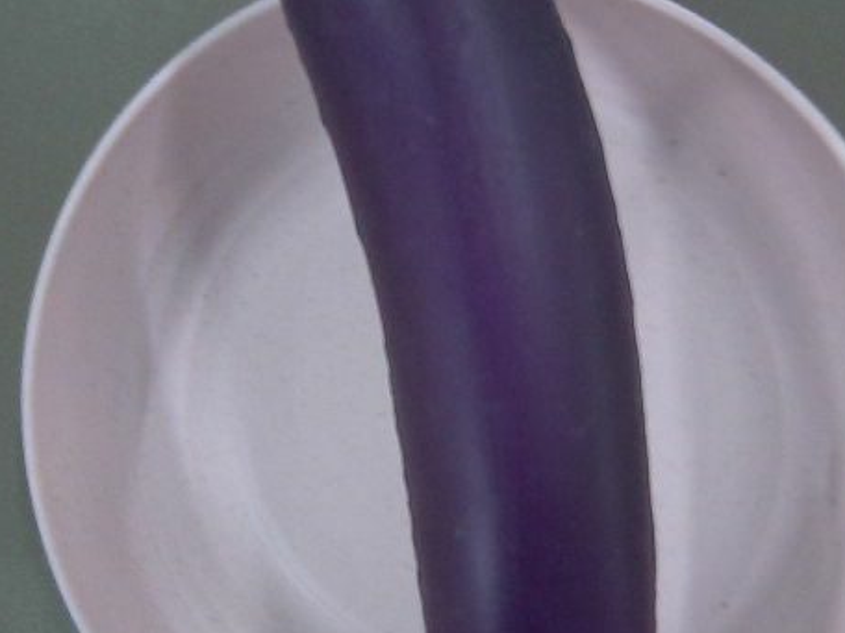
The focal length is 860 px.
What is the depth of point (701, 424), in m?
0.201
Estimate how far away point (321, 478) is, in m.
0.220
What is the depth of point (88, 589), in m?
0.213
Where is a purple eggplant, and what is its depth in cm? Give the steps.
Pixel: (488, 374)
Endpoints: (390, 367), (632, 323)
Apparent span = √((632 − 390)² + (367 − 323)²) = 246 px
Actual span ≈ 2.9 cm
Distance from the camera = focal length × actual span / apparent span = 860 × 2.9 / 246 = 10.1 cm
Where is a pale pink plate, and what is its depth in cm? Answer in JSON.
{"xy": [171, 465], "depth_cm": 22.4}
